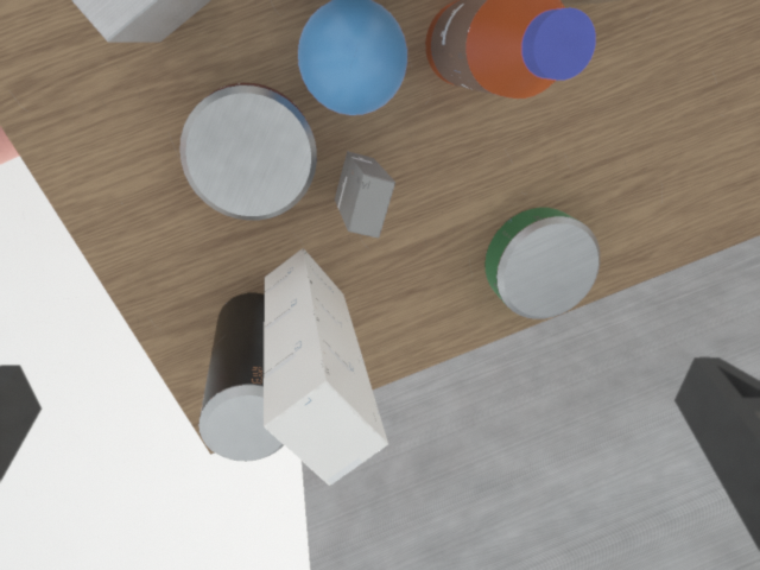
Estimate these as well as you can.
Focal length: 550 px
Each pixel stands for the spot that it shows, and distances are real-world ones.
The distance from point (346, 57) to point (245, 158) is 9 cm.
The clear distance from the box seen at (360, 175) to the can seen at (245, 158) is 2 cm.
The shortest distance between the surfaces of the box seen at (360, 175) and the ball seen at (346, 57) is 3 cm.
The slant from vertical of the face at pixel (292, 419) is 90°.
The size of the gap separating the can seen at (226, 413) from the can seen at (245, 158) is 6 cm.
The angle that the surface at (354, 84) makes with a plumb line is 65°.
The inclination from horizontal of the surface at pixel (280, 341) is 90°.
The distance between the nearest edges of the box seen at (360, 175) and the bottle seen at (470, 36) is 7 cm.
